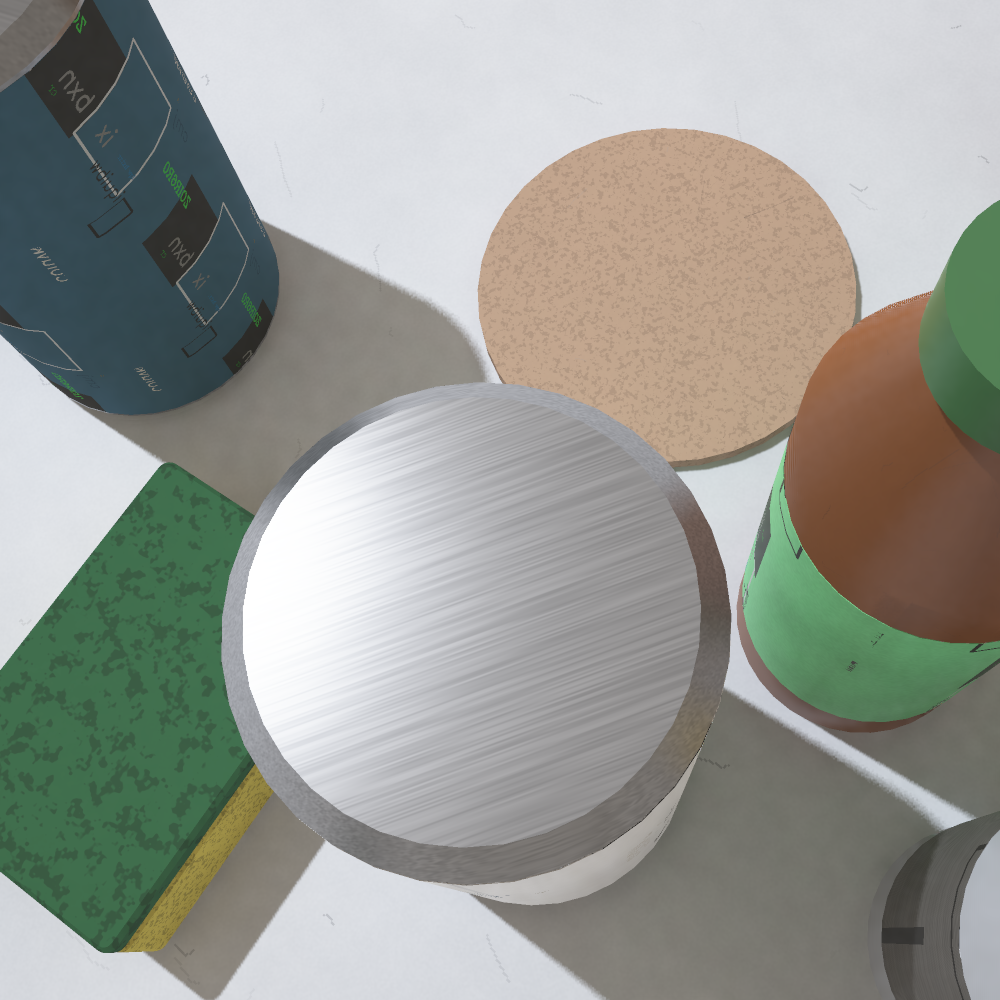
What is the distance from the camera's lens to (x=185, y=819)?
0.793ft

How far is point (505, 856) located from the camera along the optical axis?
0.146 meters

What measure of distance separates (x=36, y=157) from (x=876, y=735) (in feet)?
0.657

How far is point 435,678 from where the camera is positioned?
0.152 meters

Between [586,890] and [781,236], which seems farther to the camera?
[781,236]

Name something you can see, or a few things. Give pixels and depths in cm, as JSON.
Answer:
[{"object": "can", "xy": [480, 641], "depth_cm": 15.3}, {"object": "coaster", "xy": [669, 288], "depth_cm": 29.9}]

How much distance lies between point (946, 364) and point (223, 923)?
0.196 meters

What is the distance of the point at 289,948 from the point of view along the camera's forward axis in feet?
0.853

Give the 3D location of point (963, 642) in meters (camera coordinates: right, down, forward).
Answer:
(0.069, 0.021, 0.182)

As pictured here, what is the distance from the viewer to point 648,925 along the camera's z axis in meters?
0.255

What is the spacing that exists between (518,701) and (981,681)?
0.154 m

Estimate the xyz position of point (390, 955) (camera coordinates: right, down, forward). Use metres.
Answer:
(-0.023, 0.095, 0.258)

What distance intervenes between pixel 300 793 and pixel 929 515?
8.7cm

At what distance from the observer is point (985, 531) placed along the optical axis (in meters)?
0.157

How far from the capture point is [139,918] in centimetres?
23.8

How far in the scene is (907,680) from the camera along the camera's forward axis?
209mm

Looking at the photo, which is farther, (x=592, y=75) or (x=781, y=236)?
(x=592, y=75)

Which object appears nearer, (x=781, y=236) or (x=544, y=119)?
(x=781, y=236)
